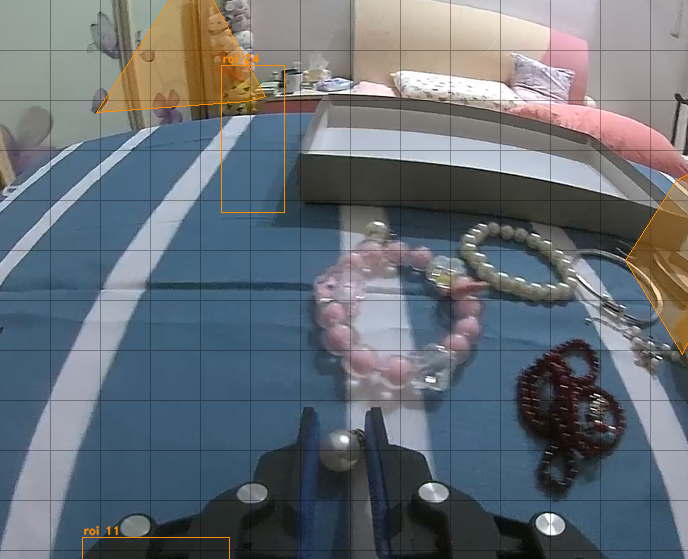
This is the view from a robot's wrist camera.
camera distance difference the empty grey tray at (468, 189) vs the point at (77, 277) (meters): 0.04
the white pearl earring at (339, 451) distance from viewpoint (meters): 0.11
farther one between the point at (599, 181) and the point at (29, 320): point at (599, 181)
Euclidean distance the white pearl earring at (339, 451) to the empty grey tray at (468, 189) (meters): 0.18
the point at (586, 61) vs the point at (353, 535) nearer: point at (353, 535)
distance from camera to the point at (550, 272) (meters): 0.20
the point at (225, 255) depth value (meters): 0.20
